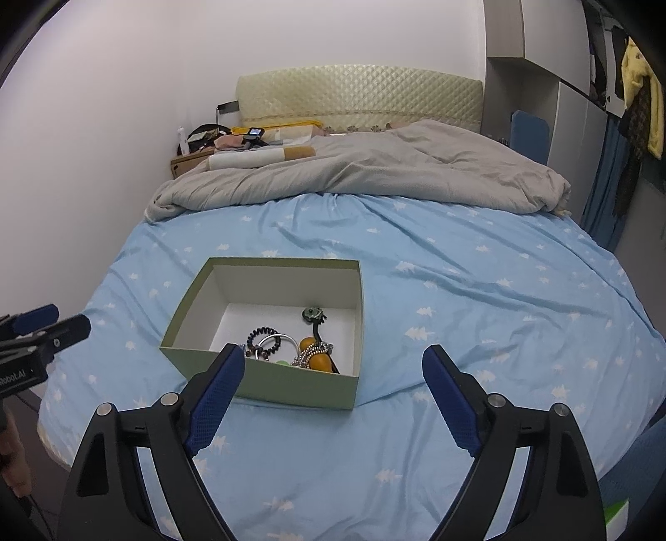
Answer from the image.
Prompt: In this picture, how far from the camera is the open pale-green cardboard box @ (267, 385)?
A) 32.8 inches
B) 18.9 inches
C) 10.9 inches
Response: C

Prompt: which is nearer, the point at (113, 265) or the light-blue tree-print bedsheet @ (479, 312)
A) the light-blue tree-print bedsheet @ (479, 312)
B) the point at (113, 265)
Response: A

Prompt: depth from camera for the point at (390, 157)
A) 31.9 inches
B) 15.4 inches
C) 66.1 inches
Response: A

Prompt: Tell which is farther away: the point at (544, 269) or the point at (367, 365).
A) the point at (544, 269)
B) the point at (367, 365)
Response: A

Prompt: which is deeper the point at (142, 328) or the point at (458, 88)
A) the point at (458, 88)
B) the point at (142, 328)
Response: A

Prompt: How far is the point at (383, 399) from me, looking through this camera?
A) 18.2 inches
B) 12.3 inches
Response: B

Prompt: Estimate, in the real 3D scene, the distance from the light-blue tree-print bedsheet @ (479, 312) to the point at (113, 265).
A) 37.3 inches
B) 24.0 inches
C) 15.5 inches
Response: A

